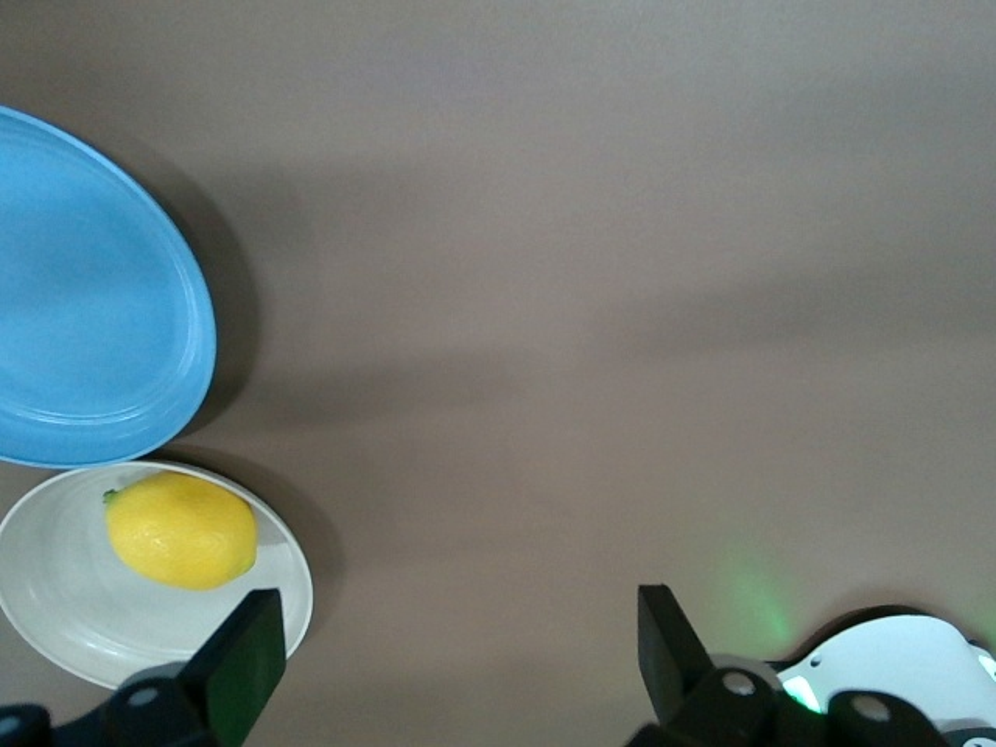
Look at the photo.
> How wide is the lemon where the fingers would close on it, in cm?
around 8.6 centimetres
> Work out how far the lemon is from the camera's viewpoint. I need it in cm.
around 33.9 centimetres
